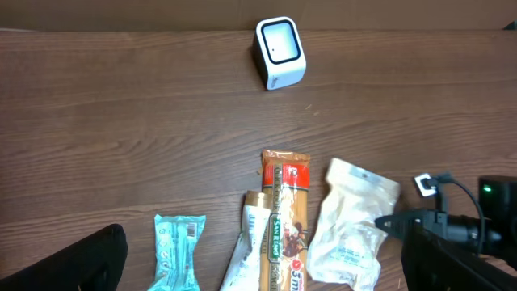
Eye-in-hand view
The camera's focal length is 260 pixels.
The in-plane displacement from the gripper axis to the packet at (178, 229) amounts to 13.3 cm left and 24.2 cm down.
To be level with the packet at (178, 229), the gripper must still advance 25.7 cm.
